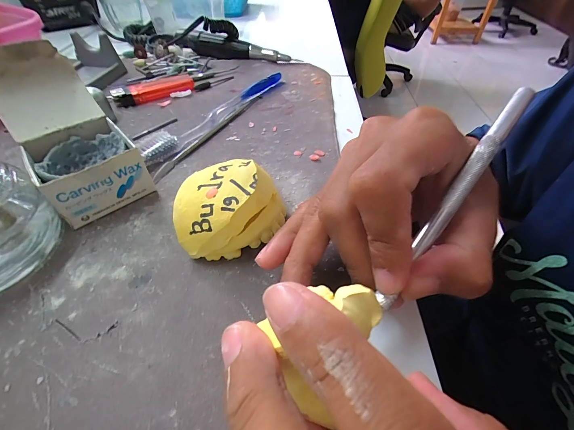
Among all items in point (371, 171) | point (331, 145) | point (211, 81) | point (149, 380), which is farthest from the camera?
point (211, 81)

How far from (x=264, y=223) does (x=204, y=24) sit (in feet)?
1.01

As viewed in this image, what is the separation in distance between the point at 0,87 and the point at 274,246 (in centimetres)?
20.2

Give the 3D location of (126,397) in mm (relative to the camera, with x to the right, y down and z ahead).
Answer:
(-65, 74, 117)

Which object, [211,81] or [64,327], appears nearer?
[64,327]

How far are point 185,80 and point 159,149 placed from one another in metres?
0.14

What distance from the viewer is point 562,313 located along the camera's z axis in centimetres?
22.4

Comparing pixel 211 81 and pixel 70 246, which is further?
pixel 211 81

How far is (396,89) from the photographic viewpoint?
204.2 centimetres

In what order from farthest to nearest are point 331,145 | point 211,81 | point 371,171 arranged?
point 211,81
point 331,145
point 371,171

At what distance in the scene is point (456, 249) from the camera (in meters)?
0.11

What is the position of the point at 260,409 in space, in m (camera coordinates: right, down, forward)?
(-0.006, 0.041, 0.061)

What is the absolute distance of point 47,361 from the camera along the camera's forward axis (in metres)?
0.13

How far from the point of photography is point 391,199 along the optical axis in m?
0.10

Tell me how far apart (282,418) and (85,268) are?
0.15 metres

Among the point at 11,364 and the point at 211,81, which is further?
the point at 211,81

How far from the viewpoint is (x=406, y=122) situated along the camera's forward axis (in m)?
0.12

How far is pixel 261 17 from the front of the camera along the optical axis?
0.74m

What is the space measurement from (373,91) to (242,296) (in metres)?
1.41

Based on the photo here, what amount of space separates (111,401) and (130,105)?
0.26 m

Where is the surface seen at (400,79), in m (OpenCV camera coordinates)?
(0.807, -0.965, 2.065)

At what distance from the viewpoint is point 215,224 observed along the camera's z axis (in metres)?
0.15

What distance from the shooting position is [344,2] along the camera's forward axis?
1035 mm
